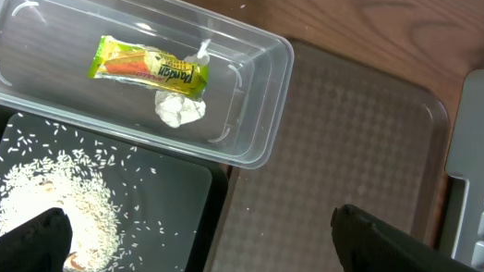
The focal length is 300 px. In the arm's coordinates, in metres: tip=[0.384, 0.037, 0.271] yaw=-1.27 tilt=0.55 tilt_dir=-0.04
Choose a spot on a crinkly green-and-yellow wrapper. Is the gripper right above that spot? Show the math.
Crinkly green-and-yellow wrapper: at (127, 63)
Going straight down, the gripper lands at: (152, 157)
Gap right in the image ≈ -0.030 m
Gap up in the image ≈ 0.108 m
Image right, in the arm's axes = (cos(yaw), sin(yaw)) = (cos(-1.27), sin(-1.27)) = (0.296, -0.955)
Image up, in the arm's axes = (-sin(yaw), cos(yaw)) = (0.955, 0.296)
Move = gap right × image right + gap up × image up = -0.030 × (0.296, -0.955) + 0.108 × (0.955, 0.296) = (0.094, 0.061) m
New position = tip + move = (0.384, 0.037) + (0.094, 0.061) = (0.478, 0.098) m
Length of the move = √(0.094² + 0.061²) = 0.112 m
Lined up (within 0.02 m)? 0.112 ≥ 0.02, so no
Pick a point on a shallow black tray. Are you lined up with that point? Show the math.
Shallow black tray: at (191, 177)
Going straight down, the gripper lands at: (152, 157)
Gap right in the image ≈ 0.049 m
Gap up in the image ≈ -0.025 m
Image right, in the arm's axes = (cos(yaw), sin(yaw)) = (cos(-1.27), sin(-1.27)) = (0.296, -0.955)
Image up, in the arm's axes = (-sin(yaw), cos(yaw)) = (0.955, 0.296)
Move = gap right × image right + gap up × image up = 0.049 × (0.296, -0.955) + (-0.025) × (0.955, 0.296) = (-0.009, -0.054) m
New position = tip + move = (0.384, 0.037) + (-0.009, -0.054) = (0.375, -0.017) m
Length of the move = √((-0.009)² + (-0.054)²) = 0.055 m
Lined up (within 0.02 m)? 0.055 ≥ 0.02, so no
